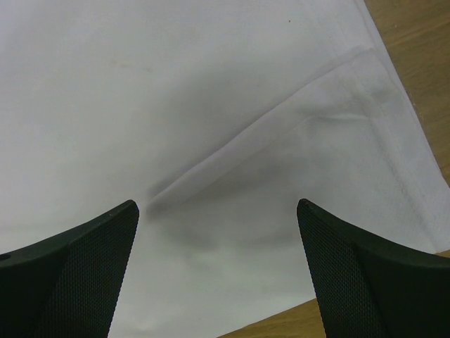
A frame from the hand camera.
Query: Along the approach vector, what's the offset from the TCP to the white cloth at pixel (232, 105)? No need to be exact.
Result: 4 cm
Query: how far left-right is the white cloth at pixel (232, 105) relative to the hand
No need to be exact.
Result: 1 cm to the right
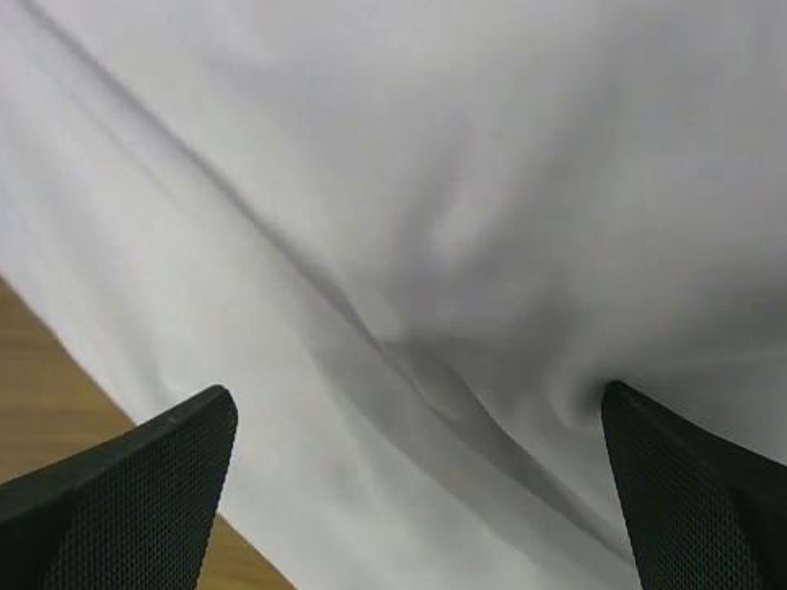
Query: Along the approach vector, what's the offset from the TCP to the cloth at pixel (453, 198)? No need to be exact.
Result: 4 cm
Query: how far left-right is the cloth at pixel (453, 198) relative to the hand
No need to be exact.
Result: 1 cm to the right
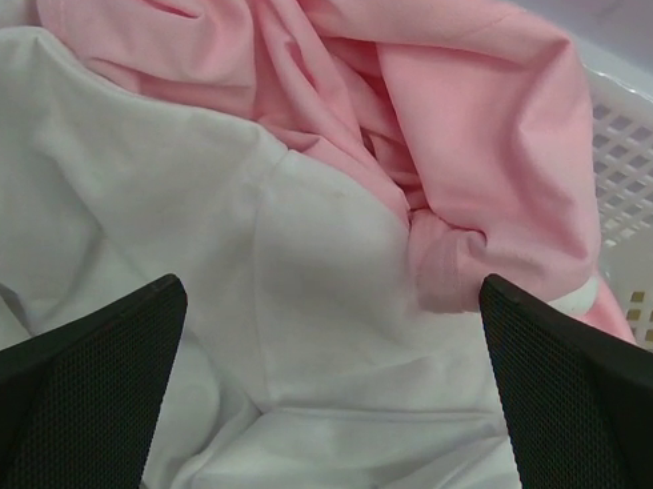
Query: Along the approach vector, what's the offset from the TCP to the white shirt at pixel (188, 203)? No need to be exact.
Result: 4 cm
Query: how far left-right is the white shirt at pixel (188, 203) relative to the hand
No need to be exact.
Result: 5 cm to the left
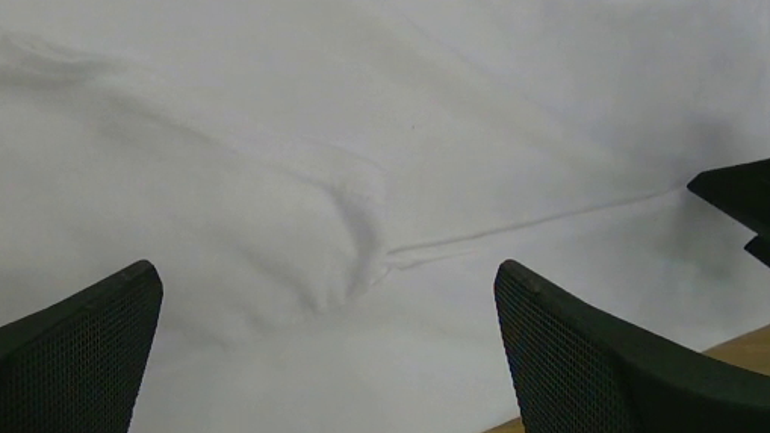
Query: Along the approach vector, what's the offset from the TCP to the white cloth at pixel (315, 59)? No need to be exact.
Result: 13 cm
